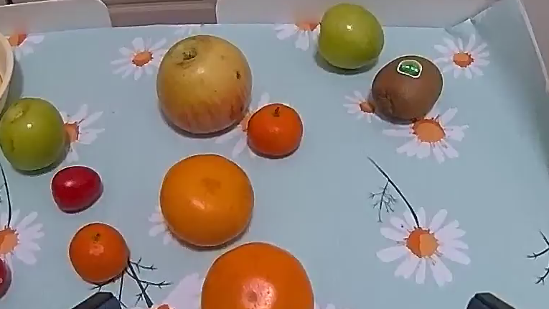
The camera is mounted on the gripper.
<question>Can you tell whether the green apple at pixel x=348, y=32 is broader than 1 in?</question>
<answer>Yes.</answer>
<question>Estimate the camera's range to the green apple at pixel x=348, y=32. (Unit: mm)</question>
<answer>About 421 mm.</answer>
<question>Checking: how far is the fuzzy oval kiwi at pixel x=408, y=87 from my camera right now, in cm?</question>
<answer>About 39.1 cm.</answer>
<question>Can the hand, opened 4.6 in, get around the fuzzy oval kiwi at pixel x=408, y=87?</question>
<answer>Yes.</answer>
